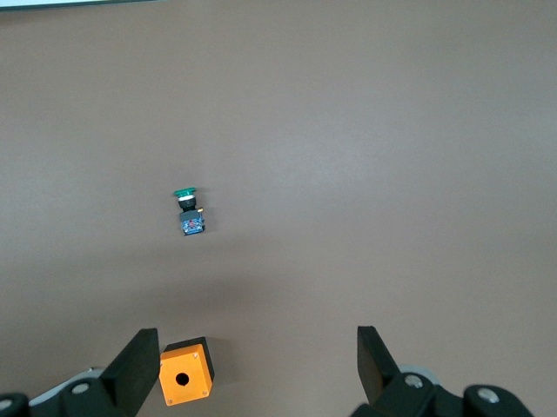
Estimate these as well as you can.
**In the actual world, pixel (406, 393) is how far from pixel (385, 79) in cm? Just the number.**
59.6

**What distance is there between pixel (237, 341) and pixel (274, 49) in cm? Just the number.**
52.8

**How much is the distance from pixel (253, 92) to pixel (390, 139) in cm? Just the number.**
25.8

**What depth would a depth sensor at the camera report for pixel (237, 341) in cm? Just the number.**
61.4

